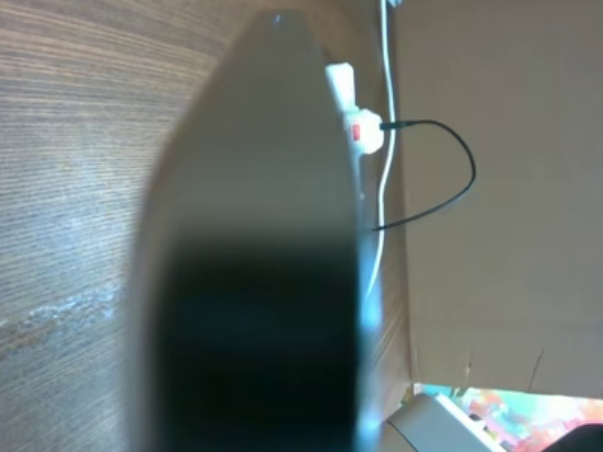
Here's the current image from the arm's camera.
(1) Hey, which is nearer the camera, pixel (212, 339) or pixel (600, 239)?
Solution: Pixel (212, 339).
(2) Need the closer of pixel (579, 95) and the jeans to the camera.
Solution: The camera can't see the jeans from here.
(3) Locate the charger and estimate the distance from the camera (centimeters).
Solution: (367, 132), 55 cm
